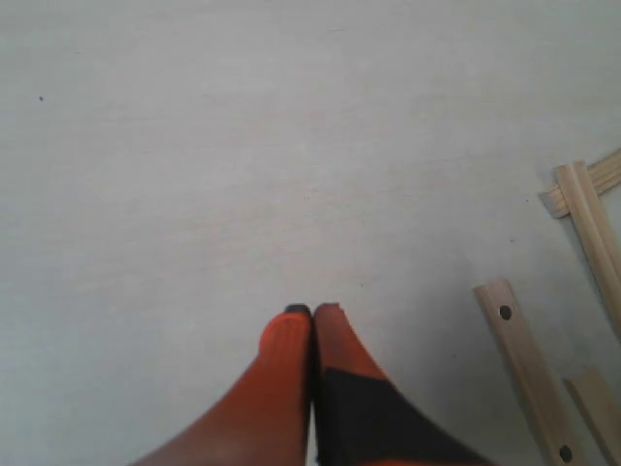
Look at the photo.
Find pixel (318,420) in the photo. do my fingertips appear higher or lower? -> higher
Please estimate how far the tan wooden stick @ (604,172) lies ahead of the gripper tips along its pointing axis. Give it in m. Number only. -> 0.20
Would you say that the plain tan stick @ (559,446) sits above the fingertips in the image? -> no
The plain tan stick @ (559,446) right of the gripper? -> yes
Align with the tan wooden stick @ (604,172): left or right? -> right
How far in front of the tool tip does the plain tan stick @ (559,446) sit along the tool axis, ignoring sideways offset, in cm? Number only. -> 9
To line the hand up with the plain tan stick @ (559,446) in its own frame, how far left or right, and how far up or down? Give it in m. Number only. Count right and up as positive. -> (0.13, -0.13)
